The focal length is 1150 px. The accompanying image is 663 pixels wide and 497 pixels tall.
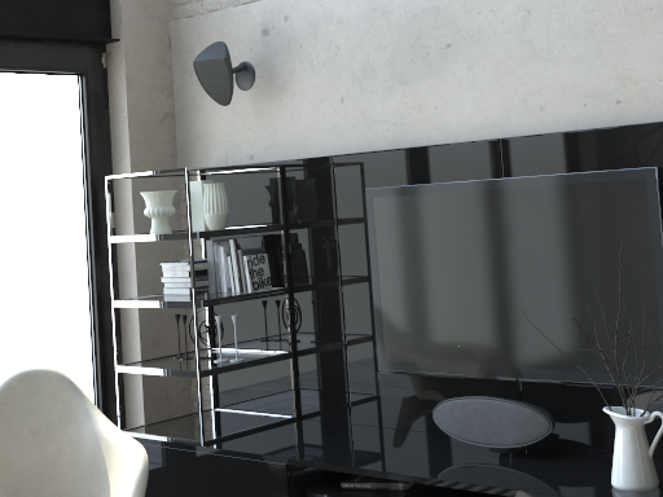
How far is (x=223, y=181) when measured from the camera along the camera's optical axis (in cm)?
554

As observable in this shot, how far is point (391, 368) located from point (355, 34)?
1.46 m

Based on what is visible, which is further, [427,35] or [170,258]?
[170,258]

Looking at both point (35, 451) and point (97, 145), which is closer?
point (35, 451)

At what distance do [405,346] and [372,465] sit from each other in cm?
63

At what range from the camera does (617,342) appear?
416 cm

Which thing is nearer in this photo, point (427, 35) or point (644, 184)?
point (644, 184)

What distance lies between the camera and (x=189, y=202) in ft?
15.9

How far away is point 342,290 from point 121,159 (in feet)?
4.62

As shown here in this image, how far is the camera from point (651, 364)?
13.4ft

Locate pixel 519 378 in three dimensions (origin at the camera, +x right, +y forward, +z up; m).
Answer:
(0.71, 4.44, -0.48)

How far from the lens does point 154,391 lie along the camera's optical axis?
5768 millimetres

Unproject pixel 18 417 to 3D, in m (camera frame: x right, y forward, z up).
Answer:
(-1.23, 4.60, -0.66)

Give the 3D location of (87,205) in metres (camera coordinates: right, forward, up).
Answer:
(-1.21, 5.66, 0.21)

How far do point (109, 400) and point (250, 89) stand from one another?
1.67 meters

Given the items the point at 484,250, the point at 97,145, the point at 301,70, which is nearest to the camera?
the point at 484,250

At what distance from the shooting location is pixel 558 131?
4.41m

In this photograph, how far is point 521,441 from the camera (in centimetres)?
425

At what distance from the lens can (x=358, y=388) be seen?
5076mm

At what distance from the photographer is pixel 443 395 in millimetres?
4775

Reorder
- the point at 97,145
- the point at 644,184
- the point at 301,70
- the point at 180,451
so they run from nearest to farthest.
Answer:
1. the point at 644,184
2. the point at 180,451
3. the point at 301,70
4. the point at 97,145

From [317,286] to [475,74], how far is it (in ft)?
4.00

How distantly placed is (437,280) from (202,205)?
46.5 inches
